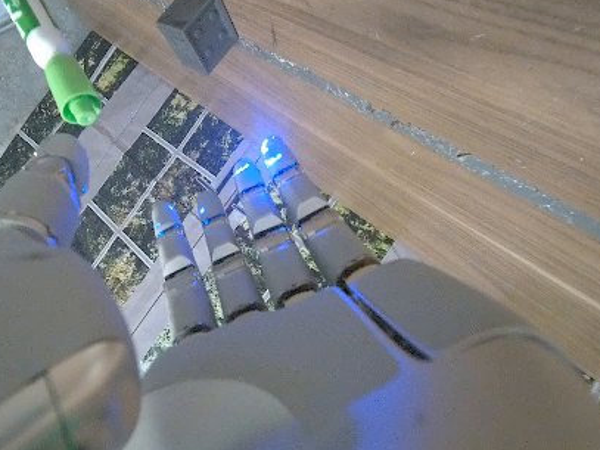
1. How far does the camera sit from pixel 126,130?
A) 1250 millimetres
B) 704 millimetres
B) 704 millimetres
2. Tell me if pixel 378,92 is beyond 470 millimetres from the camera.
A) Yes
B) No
B) No
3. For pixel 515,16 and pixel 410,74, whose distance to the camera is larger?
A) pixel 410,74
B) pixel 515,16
A) pixel 410,74
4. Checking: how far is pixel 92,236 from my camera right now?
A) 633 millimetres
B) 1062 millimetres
A) 633 millimetres
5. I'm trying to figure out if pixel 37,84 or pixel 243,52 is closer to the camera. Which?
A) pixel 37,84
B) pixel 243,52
B) pixel 243,52
